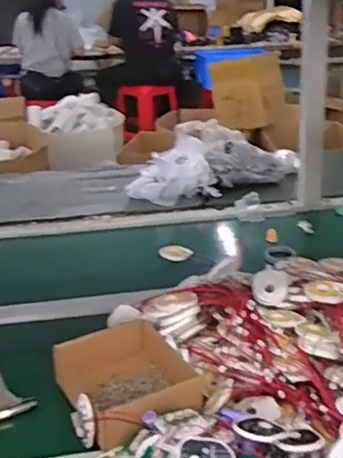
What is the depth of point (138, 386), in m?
0.71
